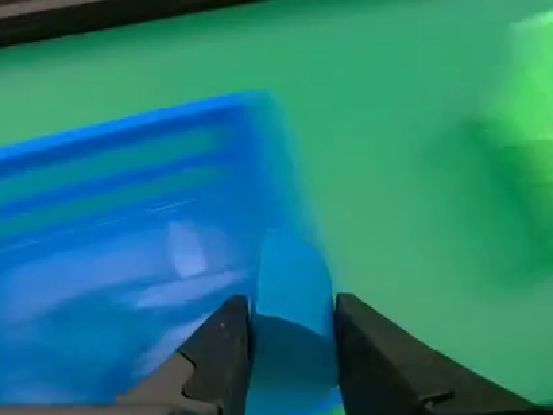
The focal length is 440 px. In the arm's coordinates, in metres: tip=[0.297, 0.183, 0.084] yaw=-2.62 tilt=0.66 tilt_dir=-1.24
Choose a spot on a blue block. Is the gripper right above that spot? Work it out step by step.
Blue block: at (294, 313)
Spot straight below the gripper: (289, 322)
Error right in the image ~ -0.004 m
Error up in the image ~ -0.001 m
Image right, in the arm's axes = (cos(yaw), sin(yaw)) = (cos(-2.62), sin(-2.62)) = (-0.867, -0.498)
Image up, in the arm's axes = (-sin(yaw), cos(yaw)) = (0.498, -0.867)
Move = error right * image right + error up * image up = -0.004 * (-0.867, -0.498) + (-0.001) * (0.498, -0.867) = (0.003, 0.003) m
New position = tip + move = (0.297, 0.183) + (0.003, 0.003) = (0.300, 0.186) m
Distance to move = sqrt(0.003**2 + 0.003**2) = 0.004 m
Lined up (within 0.02 m)? 0.004 < 0.02, so yes
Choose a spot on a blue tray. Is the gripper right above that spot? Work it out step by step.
Blue tray: at (45, 256)
Spot straight below the gripper: (289, 322)
Error right in the image ~ -0.089 m
Error up in the image ~ 0.037 m
Image right, in the arm's axes = (cos(yaw), sin(yaw)) = (cos(-2.62), sin(-2.62)) = (-0.867, -0.498)
Image up, in the arm's axes = (-sin(yaw), cos(yaw)) = (0.498, -0.867)
Move = error right * image right + error up * image up = -0.089 * (-0.867, -0.498) + 0.037 * (0.498, -0.867) = (0.096, 0.012) m
New position = tip + move = (0.297, 0.183) + (0.096, 0.012) = (0.393, 0.195) m
Distance to move = sqrt(0.096**2 + 0.012**2) = 0.097 m
Lined up (within 0.02 m)? 0.097 >= 0.02, so no
